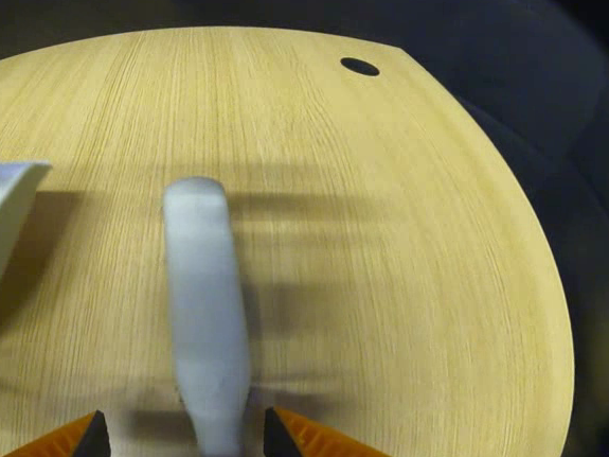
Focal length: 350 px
deeper of the spot at 389,337 and the spot at 204,118: the spot at 204,118
farther item, the spot at 131,75 vs the spot at 97,333: the spot at 131,75
the spot at 344,378 camera depth: 16 cm
farther from viewpoint the spot at 69,94 vs the spot at 392,86: the spot at 392,86
point-to-point distance the spot at 392,86–the spot at 204,118: 22 cm
